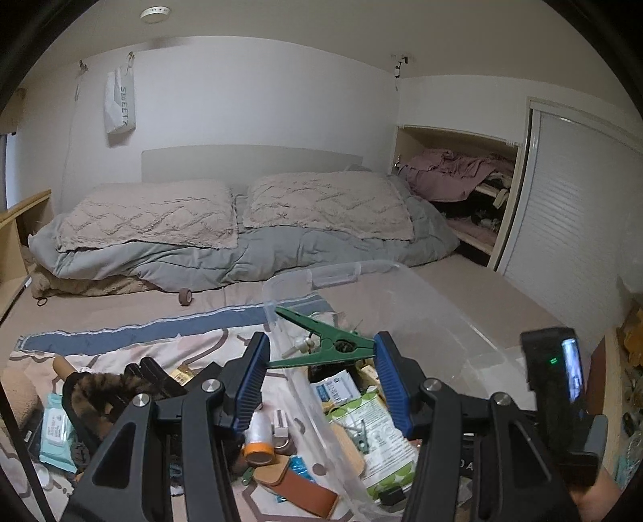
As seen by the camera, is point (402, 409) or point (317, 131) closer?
point (402, 409)

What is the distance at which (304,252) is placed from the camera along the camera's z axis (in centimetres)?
82.0

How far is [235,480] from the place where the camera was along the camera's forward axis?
254mm

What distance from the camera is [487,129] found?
0.783 meters

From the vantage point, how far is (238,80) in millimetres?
824

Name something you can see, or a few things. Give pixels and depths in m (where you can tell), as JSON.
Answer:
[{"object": "brown leather case", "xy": [297, 488]}, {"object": "patterned blanket", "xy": [132, 332], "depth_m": 0.464}, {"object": "clear plastic storage bin", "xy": [402, 304]}, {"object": "small blue-and-white pack", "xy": [335, 387], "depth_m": 0.380}, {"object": "teal wipes pack", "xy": [55, 431]}, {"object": "green-and-white packet", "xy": [378, 425], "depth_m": 0.302}]

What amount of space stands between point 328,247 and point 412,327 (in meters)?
0.500

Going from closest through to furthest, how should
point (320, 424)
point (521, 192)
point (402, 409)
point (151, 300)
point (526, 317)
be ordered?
point (402, 409) → point (320, 424) → point (151, 300) → point (526, 317) → point (521, 192)

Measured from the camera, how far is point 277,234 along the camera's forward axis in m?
0.798

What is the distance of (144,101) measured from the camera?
0.666m

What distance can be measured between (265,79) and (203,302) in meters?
1.029

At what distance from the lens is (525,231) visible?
0.766 m

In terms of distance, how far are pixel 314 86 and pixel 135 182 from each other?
3.182 feet

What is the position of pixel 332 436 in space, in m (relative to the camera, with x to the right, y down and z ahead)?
(0.011, 0.136, 0.177)

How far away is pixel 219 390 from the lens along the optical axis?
0.074 meters

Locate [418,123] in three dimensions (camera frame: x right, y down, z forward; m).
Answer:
(0.568, -0.874, 1.142)

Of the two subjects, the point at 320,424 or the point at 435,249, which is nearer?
the point at 320,424

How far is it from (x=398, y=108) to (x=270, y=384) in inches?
63.02
